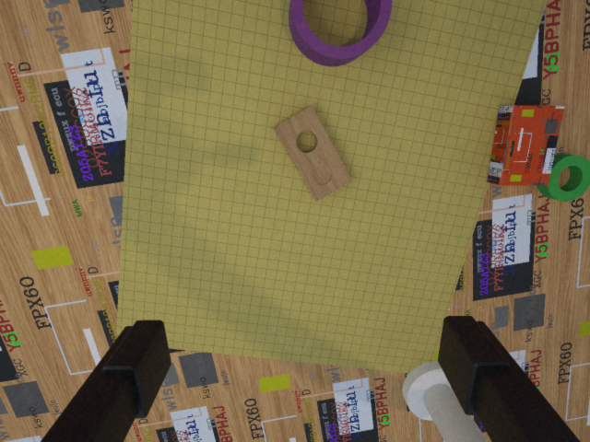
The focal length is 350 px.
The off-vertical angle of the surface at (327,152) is 90°.
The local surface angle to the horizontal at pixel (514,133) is 0°.
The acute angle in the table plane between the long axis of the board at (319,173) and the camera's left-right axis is 60°.
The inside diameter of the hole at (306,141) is 1 inch.
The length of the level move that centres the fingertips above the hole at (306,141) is 2 inches.
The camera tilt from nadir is 16°.
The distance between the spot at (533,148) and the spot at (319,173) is 10 inches.
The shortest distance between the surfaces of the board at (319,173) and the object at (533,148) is 7 inches.
